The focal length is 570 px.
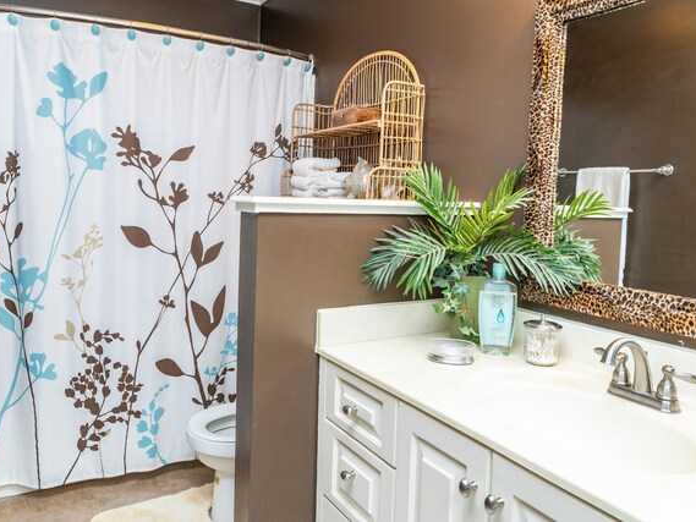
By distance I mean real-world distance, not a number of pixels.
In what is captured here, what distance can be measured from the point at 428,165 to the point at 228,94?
1011mm

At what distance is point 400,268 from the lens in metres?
1.77

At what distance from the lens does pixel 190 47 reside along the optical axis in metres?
2.42

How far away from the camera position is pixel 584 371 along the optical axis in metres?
1.45

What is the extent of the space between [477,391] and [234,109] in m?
1.75

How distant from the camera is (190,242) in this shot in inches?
97.3

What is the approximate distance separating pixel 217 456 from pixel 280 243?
912 mm

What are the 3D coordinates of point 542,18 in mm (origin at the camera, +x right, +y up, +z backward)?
(542, 676, -1602)

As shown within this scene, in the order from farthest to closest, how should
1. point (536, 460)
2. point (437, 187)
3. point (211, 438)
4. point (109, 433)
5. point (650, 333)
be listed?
point (109, 433) > point (211, 438) > point (437, 187) > point (650, 333) > point (536, 460)

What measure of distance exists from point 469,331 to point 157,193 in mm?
1458

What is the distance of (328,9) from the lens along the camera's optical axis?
104 inches

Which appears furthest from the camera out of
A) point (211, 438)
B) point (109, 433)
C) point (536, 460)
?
point (109, 433)

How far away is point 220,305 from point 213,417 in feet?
1.69

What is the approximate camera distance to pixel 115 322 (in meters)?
2.38

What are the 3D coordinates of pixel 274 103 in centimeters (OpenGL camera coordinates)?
(-34, 73, -263)

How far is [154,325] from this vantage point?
2442 millimetres

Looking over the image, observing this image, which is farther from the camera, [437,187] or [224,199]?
[224,199]

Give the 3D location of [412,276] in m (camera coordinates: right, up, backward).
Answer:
(0.19, -0.05, -1.64)

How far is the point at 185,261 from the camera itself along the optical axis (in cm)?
247

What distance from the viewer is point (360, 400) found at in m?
1.45

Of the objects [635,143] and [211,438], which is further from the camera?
[211,438]

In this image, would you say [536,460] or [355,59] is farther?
[355,59]

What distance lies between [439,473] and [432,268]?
2.06ft
